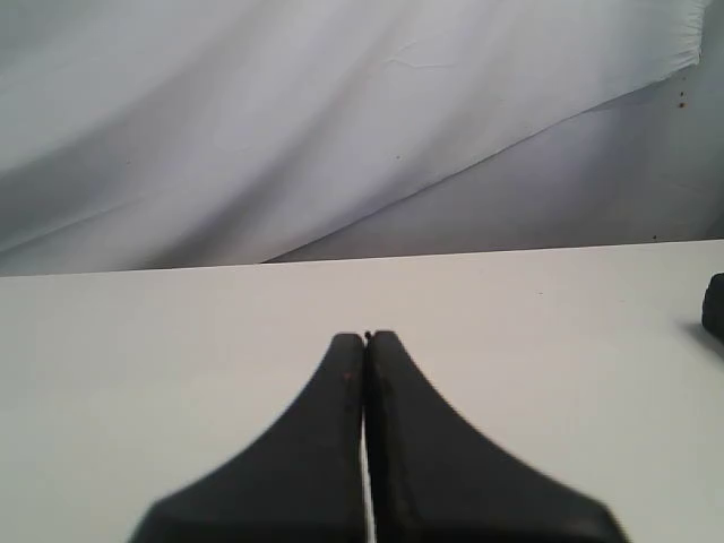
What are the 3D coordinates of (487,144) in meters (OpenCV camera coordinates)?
(0.232, -0.187, 1.021)

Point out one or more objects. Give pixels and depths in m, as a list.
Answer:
- case (713, 307): 0.501 m

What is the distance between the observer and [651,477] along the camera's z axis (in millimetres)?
382

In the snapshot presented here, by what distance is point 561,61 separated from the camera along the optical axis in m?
0.966

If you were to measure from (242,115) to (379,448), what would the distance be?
868mm

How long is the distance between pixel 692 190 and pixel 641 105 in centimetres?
23.9

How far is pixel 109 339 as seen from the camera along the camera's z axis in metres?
0.558

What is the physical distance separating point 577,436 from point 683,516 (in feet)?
0.277

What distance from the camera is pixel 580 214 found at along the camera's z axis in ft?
3.736

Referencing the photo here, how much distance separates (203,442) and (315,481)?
39.3 centimetres

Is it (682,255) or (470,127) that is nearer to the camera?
(682,255)

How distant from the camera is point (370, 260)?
0.746 meters

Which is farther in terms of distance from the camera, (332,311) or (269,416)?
(332,311)

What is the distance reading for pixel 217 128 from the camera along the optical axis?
90.3 centimetres

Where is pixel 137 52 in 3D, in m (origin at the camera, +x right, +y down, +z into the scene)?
(-0.330, -0.288, 0.834)

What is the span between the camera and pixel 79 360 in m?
0.526

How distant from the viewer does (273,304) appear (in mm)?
624

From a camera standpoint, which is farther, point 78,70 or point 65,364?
point 78,70
